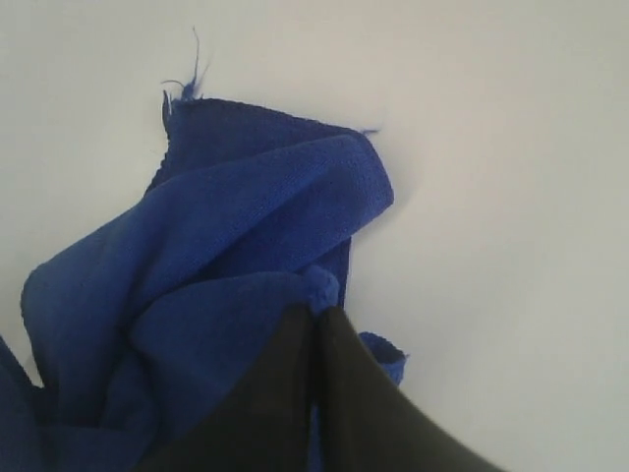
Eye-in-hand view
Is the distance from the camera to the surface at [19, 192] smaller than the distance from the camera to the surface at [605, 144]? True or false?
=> false
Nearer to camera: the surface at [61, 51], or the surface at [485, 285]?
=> the surface at [485, 285]
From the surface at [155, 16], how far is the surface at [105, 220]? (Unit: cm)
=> 11.6 centimeters
